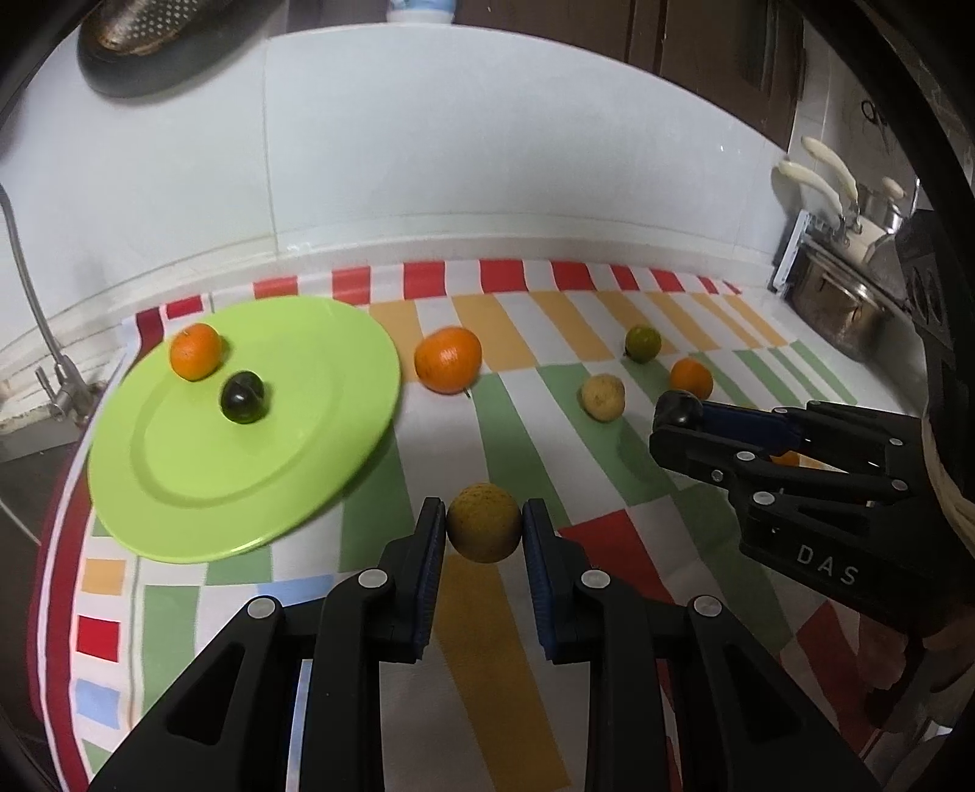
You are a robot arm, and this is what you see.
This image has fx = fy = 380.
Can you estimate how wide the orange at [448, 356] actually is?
~3.8 cm

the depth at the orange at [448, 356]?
~20.2 cm

